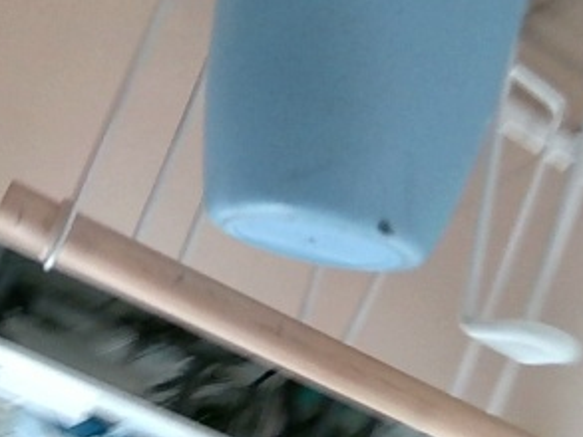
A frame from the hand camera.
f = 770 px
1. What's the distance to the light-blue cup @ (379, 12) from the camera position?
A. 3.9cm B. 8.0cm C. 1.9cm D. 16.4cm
D
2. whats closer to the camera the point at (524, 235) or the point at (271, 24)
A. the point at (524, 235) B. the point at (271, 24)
B
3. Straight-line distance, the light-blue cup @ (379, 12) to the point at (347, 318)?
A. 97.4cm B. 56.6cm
B
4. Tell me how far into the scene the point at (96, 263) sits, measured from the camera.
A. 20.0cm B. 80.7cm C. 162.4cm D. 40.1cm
A
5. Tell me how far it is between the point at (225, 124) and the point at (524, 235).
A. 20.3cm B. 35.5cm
B
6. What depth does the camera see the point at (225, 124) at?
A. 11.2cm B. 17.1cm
B
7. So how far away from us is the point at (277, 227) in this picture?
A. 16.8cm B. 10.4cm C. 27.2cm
A
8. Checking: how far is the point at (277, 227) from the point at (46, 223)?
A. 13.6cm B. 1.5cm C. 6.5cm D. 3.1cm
C
